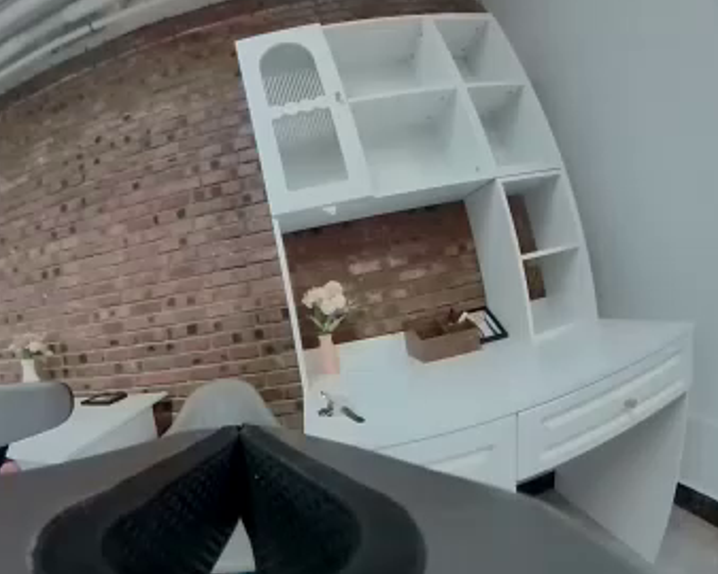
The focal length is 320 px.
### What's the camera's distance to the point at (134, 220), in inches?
Judging by eye, the point at (134, 220) is 42.4 inches from the camera.

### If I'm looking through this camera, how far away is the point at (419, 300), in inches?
Looking through the camera, the point at (419, 300) is about 50.1 inches away.

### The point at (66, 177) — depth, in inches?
Along the camera's viewing axis, the point at (66, 177) is 39.9 inches out.

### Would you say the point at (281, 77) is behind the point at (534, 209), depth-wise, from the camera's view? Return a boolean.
False

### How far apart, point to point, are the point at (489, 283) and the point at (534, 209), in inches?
Going straight from the point at (489, 283) to the point at (534, 209) covers 13.8 inches.

